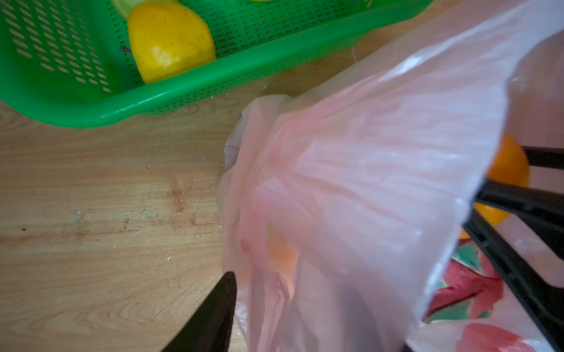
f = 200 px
[request] The yellow fruit @ (171, 40) — depth? Report lengths in centimetres. No need to be exact. Use a full sentence.
[reply] The yellow fruit @ (171, 40) appears at a camera distance of 16cm.
[request] Figure out the three-component gripper-frame offset to the green basket @ (71, 82). Report lengths in centimetres. No need to be exact. Use a full sentence.
[reply] The hand-frame displacement from the fingertips to the green basket @ (71, 82) is 18cm left, 7cm up and 12cm forward.
[request] For the yellow fruit @ (171, 40), what's the left/right correction for the gripper? Report lengths in centimetres. No need to be exact. Use a full sentence.
[reply] To be in line with the yellow fruit @ (171, 40), the fingertips should slide 9cm left.
